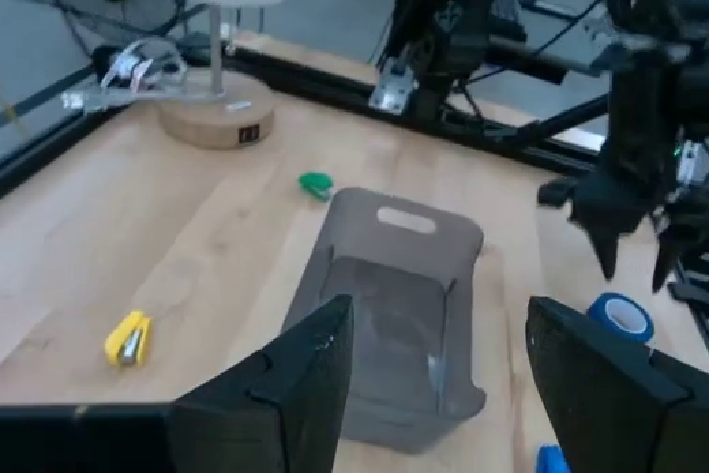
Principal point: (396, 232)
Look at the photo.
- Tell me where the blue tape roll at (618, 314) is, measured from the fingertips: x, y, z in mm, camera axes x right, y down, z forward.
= [216, 64, 338]
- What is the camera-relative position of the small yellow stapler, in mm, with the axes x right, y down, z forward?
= [-196, 78, 320]
